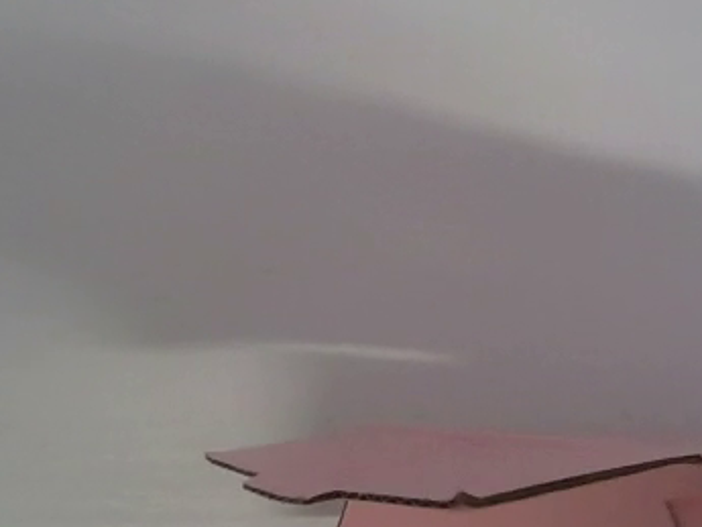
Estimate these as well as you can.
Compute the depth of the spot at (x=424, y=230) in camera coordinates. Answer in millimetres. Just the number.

247

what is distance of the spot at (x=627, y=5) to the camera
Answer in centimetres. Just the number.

31.4

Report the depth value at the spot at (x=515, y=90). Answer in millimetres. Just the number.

277

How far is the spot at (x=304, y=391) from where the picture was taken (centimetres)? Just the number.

21.7

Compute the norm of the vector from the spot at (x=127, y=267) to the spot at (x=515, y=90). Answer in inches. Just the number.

5.9

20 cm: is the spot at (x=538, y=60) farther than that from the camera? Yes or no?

Yes.

